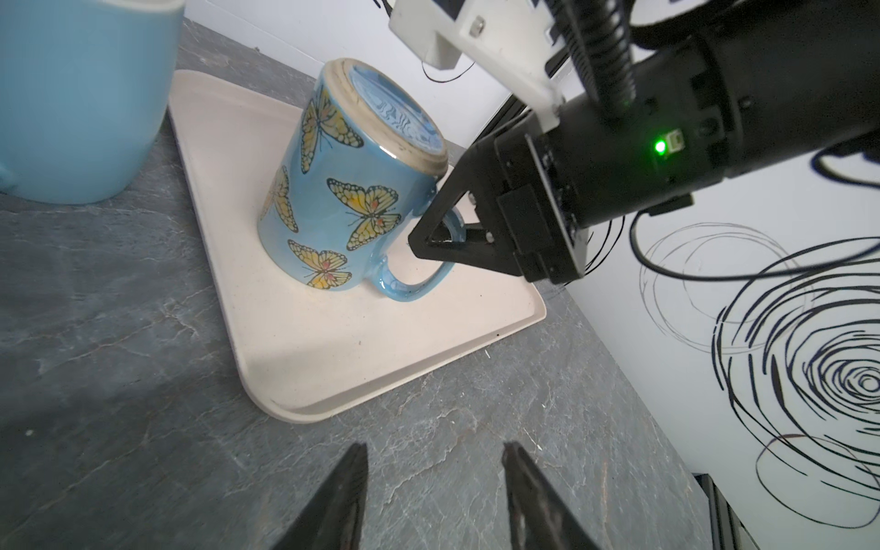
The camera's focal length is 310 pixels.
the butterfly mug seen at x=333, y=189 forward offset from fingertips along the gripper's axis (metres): 0.105
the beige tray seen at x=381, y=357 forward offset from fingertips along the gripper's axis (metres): 0.112
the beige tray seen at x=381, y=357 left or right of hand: left
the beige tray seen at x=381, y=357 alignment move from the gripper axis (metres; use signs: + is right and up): (-0.037, -0.056)
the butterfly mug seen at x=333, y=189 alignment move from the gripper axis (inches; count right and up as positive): (-2.1, 2.1)
